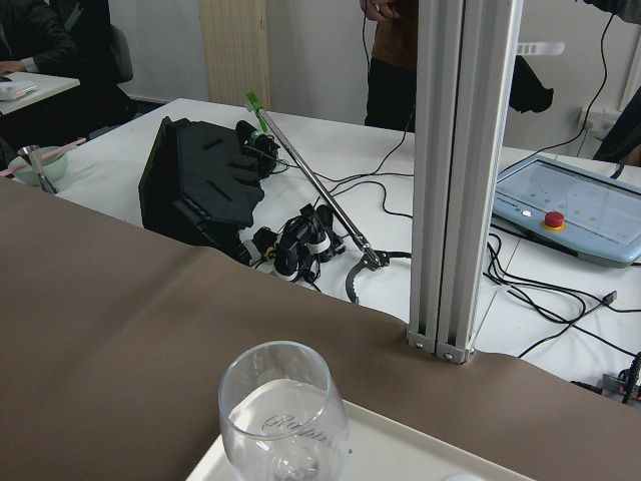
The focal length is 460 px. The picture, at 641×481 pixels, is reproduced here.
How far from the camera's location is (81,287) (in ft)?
2.15

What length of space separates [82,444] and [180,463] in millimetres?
108

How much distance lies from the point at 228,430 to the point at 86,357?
0.38 meters

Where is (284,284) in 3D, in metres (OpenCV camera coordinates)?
(-0.049, 0.060, 0.618)

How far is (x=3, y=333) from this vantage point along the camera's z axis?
59.3 centimetres

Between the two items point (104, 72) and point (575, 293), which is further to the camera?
point (104, 72)

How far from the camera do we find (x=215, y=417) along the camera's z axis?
1.540 feet

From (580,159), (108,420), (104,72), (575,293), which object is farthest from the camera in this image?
(104,72)

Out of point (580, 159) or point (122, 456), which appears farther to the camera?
point (580, 159)

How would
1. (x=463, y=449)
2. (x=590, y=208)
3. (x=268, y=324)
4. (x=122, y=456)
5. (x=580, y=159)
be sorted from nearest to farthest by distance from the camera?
(x=463, y=449), (x=122, y=456), (x=268, y=324), (x=590, y=208), (x=580, y=159)

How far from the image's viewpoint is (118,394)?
1.645ft

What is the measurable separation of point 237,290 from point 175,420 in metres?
0.19

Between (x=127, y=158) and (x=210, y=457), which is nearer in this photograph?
(x=210, y=457)

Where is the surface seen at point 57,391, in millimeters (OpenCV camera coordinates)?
(-293, 169, 513)

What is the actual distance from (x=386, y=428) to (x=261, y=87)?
2422 mm

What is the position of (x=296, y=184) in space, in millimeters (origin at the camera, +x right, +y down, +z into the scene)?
(-56, -122, 1044)

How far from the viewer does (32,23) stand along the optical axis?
84.40 inches

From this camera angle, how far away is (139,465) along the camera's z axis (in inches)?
17.11

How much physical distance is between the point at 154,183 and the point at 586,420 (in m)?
0.71

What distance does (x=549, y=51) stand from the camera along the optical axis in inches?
12.71

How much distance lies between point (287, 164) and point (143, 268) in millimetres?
519

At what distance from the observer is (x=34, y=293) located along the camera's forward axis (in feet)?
2.14

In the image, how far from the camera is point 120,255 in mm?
707
